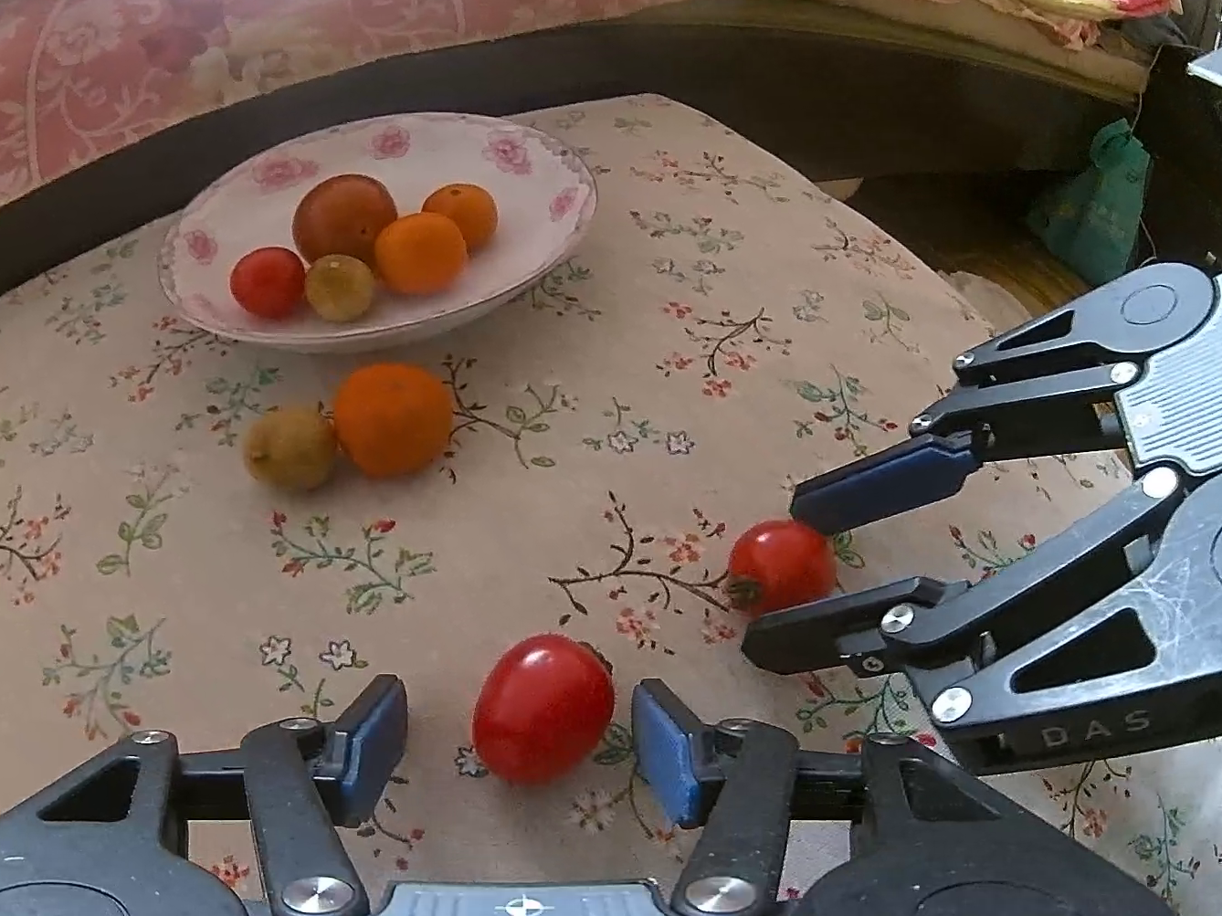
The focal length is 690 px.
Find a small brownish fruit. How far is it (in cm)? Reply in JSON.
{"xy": [289, 447], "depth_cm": 19.0}
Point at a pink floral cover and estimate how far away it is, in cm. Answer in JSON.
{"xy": [161, 27], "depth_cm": 24.0}
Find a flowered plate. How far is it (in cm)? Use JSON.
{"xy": [434, 128], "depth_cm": 29.3}
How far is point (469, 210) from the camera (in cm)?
24.9
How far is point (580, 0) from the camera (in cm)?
31.7
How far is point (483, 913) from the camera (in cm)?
5.5
